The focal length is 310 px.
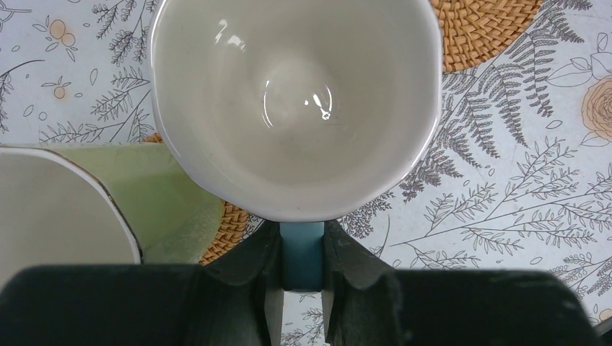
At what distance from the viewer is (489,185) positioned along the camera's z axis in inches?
7.90

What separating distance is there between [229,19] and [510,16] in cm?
16.6

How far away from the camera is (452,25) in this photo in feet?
0.602

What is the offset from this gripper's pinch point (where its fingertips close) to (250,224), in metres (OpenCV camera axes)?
(-0.038, 0.015, 0.071)

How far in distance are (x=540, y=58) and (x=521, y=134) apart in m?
0.046

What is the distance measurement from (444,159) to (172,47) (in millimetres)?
169

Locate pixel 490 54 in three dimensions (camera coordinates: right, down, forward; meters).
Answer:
(0.110, -0.074, 0.185)

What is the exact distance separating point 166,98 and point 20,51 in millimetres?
195

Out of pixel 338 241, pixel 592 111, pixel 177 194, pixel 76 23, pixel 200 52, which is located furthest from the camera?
pixel 76 23

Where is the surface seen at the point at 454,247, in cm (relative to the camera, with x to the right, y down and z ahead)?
(9.9, 4.8, 20.9)

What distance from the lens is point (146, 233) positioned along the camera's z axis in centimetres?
11.9

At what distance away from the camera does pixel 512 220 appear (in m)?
0.203

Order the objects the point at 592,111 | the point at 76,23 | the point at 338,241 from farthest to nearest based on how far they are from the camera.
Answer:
the point at 76,23 → the point at 592,111 → the point at 338,241

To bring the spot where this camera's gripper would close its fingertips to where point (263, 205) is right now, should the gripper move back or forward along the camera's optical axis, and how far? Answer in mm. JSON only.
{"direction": "back", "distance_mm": 46}

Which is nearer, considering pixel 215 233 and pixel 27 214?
pixel 27 214

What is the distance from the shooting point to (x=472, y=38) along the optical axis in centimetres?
18.4

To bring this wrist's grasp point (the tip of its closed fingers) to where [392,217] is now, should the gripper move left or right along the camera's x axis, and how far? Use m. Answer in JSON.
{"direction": "right", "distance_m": 0.060}

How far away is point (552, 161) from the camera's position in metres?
0.195

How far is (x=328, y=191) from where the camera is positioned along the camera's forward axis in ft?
0.349

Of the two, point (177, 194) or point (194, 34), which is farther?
point (177, 194)

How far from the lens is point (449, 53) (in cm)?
18.7

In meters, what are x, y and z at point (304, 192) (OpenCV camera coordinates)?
(-0.001, 0.005, 0.109)

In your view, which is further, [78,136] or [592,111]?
[78,136]

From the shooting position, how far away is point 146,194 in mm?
127

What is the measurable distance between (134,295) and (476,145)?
0.211 metres

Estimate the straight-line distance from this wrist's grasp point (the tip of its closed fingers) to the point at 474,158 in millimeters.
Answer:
125

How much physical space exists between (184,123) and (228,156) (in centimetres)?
2.1
